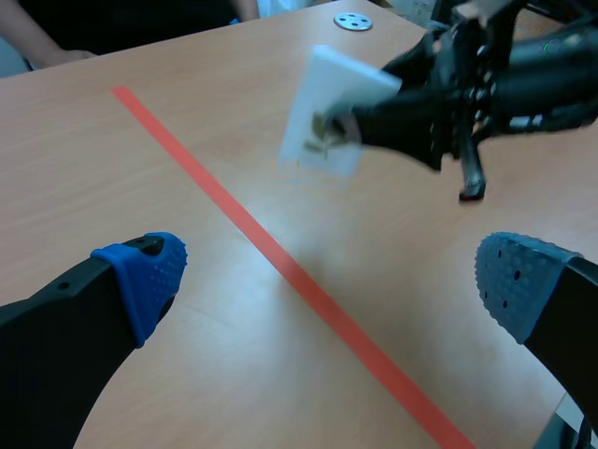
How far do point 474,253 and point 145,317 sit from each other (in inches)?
14.00

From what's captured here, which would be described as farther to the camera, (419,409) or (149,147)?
(149,147)

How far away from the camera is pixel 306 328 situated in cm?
30.7

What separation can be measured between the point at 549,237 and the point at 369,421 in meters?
0.295

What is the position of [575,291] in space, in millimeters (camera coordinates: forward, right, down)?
(76, 57, 12)

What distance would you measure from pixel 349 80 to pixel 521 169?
0.349 meters

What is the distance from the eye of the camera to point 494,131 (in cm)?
22.4

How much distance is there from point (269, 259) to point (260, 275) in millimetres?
20

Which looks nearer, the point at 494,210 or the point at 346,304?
the point at 346,304

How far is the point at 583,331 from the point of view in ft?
0.253

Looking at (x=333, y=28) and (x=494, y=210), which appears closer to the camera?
(x=494, y=210)

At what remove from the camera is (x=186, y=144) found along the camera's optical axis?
17.08 inches

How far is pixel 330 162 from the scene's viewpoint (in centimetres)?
27.9

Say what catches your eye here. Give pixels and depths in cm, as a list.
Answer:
- card (329, 82): 23.8 cm

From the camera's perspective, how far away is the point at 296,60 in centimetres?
58.7

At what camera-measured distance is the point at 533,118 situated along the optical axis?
8.53 inches

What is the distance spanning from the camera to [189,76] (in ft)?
1.728

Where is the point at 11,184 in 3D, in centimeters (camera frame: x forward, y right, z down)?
(37.0, -29.6, -4.9)
